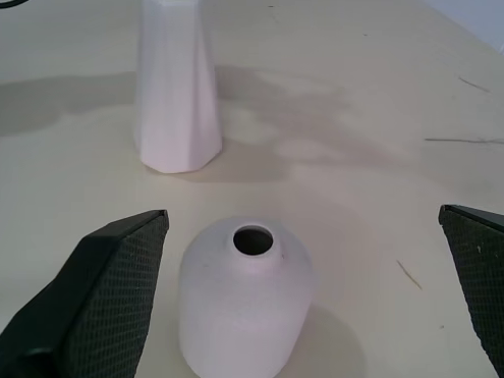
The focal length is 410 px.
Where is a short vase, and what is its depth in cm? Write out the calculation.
Pixel: (244, 303)
Opposite edges: (178, 303), (311, 303)
Apparent size = 311 − 178 = 133 px
Actual size ≈ 6.3 cm
Depth = focal length × actual size ÷ apparent size = 410 × 6.3 ÷ 133 = 19.4 cm
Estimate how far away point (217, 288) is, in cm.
17.9
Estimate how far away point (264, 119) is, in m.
0.421
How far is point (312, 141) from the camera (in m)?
0.408
